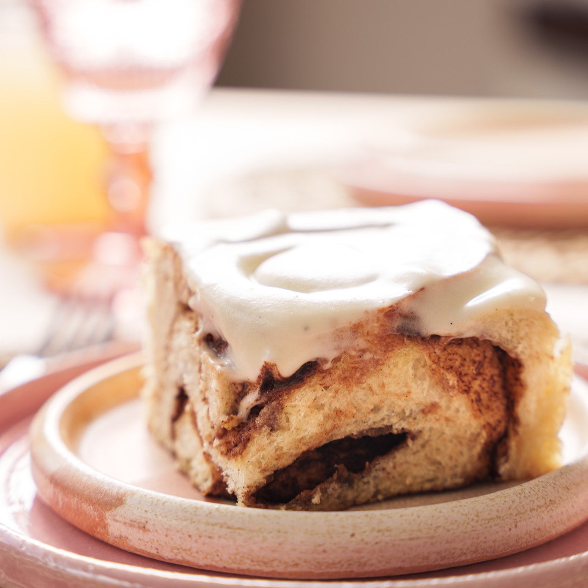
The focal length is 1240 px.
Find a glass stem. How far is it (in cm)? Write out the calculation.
Location: (128, 177)
Opposite edges: (127, 123), (130, 235)
Apparent size = √((130 − 127)² + (235 − 123)²) = 112 px
Physical size ≈ 4.6 cm
Distance from the camera = focal length × physical size ÷ apparent size = 1240 × 4.6 ÷ 112 = 50.9 cm
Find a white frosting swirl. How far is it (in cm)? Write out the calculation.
Location: (342, 277)
Opposite edges: (195, 291), (530, 279)
Apparent size = √((530 − 195)² + (291 − 279)²) = 335 px
Physical size ≈ 7.7 cm
Distance from the camera = focal length × physical size ÷ apparent size = 1240 × 7.7 ÷ 335 = 28.5 cm
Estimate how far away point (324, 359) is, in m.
0.270
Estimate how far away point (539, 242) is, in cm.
47.3
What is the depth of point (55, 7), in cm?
47.0
